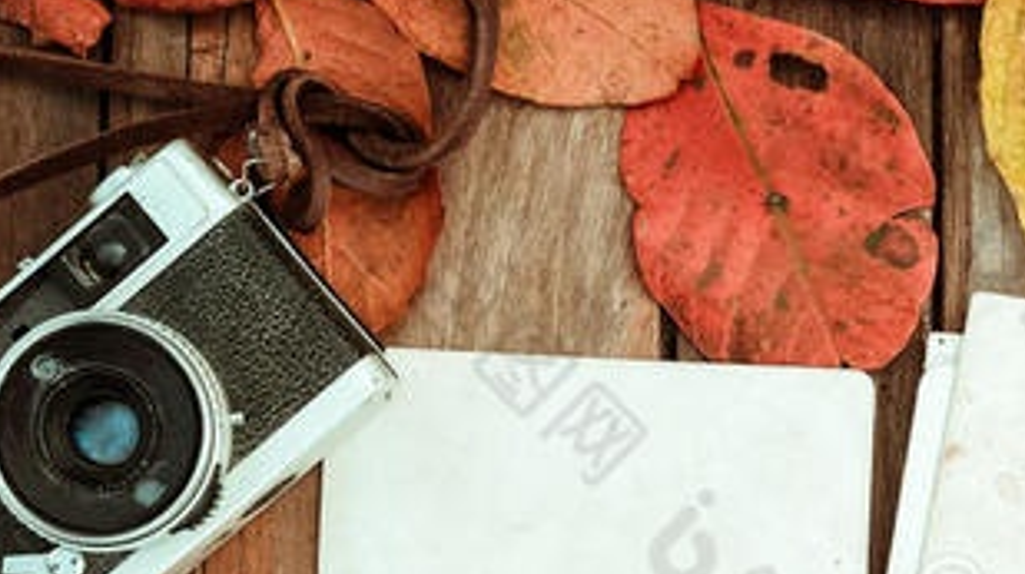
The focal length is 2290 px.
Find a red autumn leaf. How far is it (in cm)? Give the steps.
Location: (781, 200)
Edge pixels: (704, 8), (854, 366)
Apparent span = √((854 - 704)² + (366 - 8)²) = 388 px
Real span ≈ 9.3 cm
Depth = focal length · real span / apparent span = 2290 · 9.3 / 388 = 54.9 cm
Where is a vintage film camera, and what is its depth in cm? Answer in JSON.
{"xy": [101, 423], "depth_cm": 50.1}
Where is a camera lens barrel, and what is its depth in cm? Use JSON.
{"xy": [104, 432], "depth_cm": 50.1}
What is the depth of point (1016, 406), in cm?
55.3
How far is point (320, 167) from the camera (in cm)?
52.0
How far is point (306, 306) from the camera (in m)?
0.508
